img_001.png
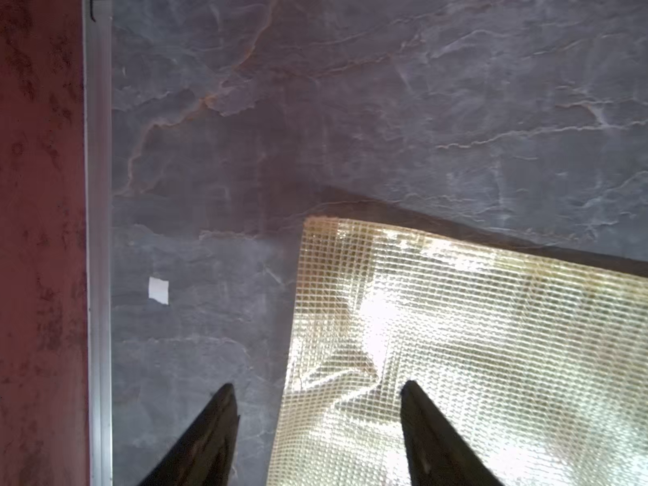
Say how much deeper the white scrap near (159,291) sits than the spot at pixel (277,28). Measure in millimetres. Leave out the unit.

24

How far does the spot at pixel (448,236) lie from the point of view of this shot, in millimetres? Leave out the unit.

131

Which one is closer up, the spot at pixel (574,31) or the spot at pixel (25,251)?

spot at pixel (574,31)

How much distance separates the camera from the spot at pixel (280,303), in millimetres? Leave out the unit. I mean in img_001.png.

146

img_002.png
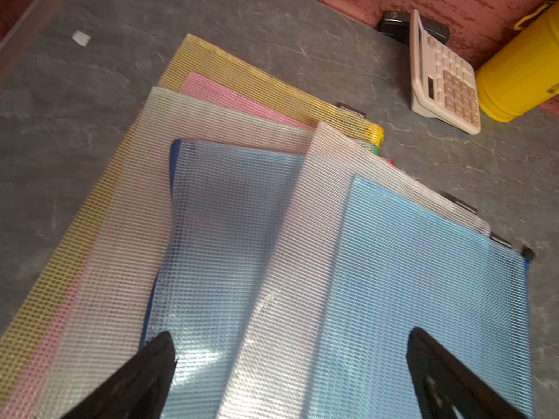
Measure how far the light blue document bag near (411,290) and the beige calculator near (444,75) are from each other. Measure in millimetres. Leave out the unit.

274

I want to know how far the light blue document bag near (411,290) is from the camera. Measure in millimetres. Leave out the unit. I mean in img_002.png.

233

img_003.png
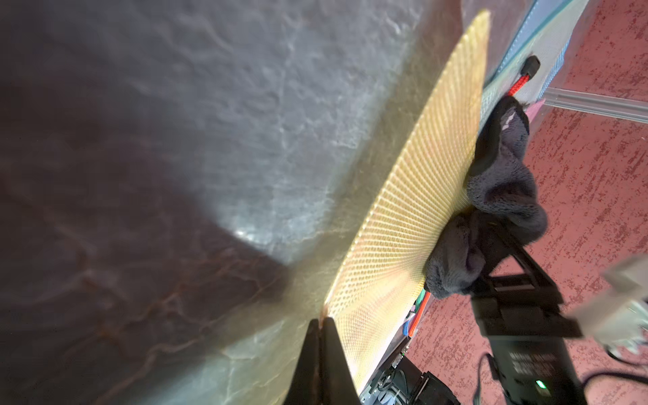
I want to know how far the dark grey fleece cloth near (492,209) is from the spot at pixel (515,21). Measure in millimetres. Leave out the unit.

152

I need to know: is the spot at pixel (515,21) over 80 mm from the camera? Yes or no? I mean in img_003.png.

Yes.

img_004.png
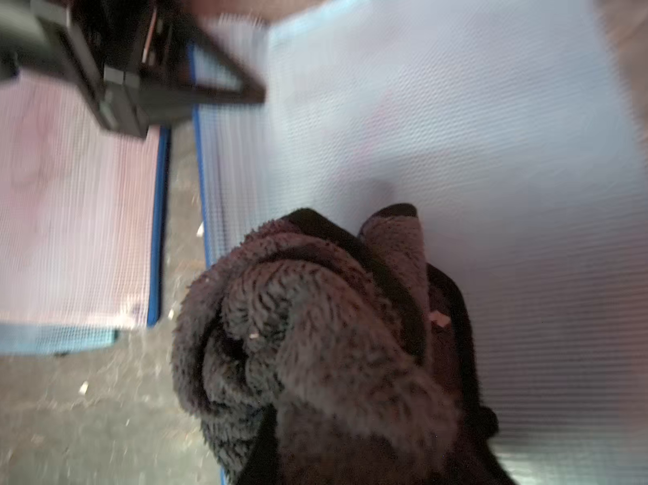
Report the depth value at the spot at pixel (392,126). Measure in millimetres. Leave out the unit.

167

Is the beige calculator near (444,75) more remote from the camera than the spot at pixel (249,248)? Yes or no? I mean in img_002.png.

Yes.

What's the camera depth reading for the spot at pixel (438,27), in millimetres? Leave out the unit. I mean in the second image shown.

326

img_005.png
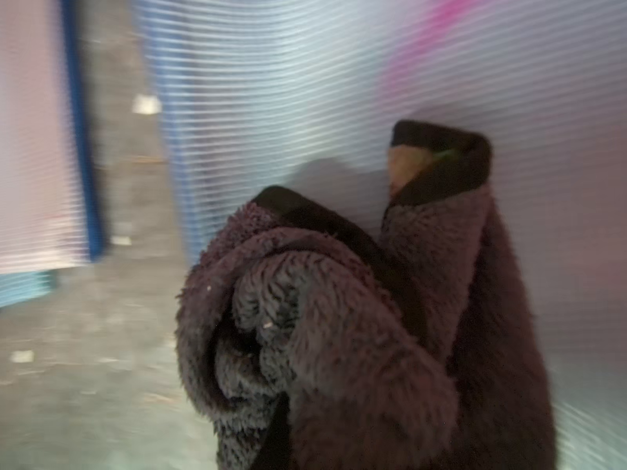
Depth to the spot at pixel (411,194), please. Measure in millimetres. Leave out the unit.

82

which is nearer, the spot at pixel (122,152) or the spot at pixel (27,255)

spot at pixel (122,152)

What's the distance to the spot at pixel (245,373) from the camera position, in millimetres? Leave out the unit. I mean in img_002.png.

174

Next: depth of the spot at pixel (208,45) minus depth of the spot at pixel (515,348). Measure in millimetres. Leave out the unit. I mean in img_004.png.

34

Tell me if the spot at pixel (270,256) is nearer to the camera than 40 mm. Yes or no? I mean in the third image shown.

No.

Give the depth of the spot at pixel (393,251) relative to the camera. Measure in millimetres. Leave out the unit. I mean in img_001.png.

134

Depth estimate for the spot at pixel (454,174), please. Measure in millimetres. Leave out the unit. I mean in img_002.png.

297

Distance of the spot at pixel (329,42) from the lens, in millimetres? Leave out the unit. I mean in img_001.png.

129

